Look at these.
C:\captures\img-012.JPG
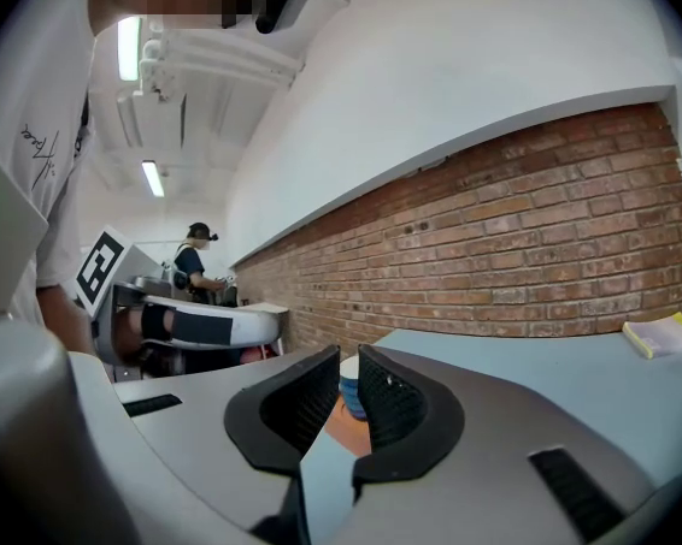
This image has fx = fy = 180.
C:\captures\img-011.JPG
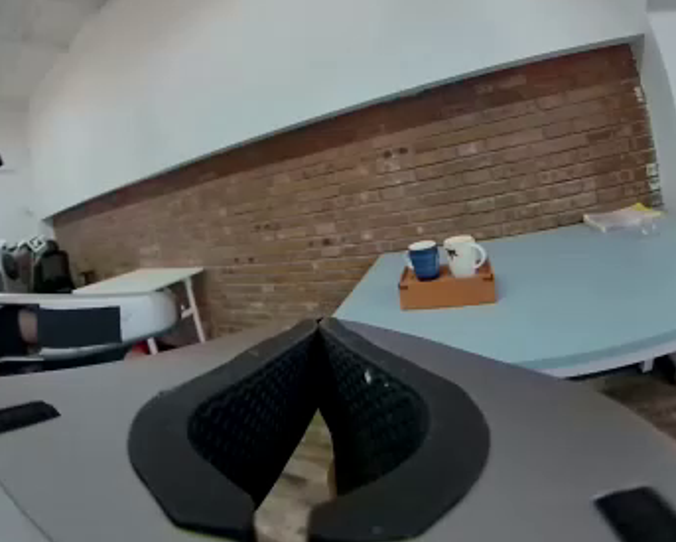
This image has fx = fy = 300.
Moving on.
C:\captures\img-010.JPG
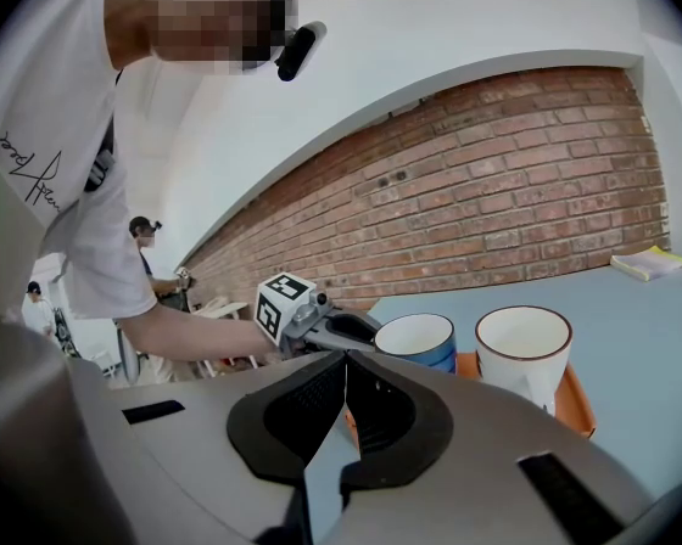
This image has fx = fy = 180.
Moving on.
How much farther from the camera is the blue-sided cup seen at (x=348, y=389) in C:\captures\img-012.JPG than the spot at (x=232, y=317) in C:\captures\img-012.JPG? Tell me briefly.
Around 13.9 centimetres deeper.
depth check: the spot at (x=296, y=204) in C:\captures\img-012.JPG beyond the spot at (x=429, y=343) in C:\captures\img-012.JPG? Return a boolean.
true
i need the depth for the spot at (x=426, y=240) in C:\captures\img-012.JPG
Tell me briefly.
67.0 centimetres, roughly.
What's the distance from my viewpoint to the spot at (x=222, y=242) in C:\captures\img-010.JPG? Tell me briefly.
About 147.4 centimetres from the camera.
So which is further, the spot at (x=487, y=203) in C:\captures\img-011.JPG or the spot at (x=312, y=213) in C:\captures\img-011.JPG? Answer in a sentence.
It's the spot at (x=312, y=213) in C:\captures\img-011.JPG.
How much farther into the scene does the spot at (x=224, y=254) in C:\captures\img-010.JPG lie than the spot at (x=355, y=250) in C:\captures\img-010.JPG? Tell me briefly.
By about 74.1 centimetres.
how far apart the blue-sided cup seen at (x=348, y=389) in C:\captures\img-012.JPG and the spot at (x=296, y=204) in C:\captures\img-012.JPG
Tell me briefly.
About 111.9 centimetres.
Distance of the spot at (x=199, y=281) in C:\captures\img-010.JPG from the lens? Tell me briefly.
Approximately 223.7 centimetres.
